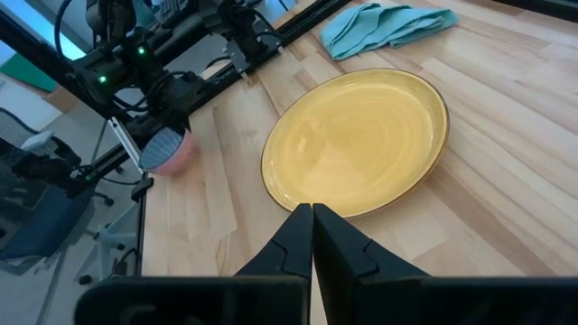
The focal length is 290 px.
[INFO] width of the plate (m): 0.26
[INFO] closer one (the plate, the bowl): plate
